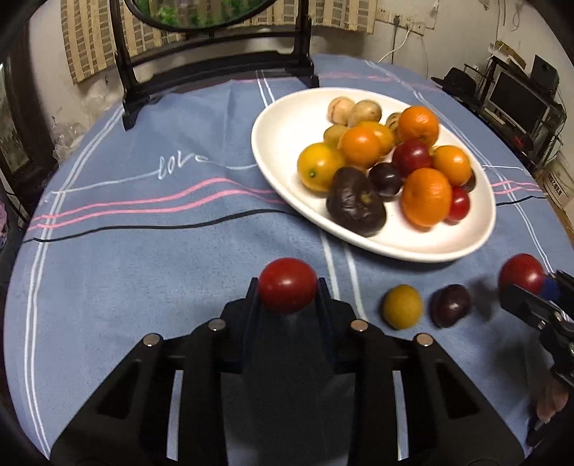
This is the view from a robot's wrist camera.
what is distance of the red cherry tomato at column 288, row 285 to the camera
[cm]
About 10.2 cm from the camera.
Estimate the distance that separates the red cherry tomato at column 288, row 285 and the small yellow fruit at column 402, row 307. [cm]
Around 6.9 cm, point to point.
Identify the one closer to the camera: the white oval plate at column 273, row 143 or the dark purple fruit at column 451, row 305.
It looks like the dark purple fruit is nearer.
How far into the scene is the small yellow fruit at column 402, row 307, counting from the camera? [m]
Around 0.109 m.
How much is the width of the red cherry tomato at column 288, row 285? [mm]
I'd estimate 30 mm.
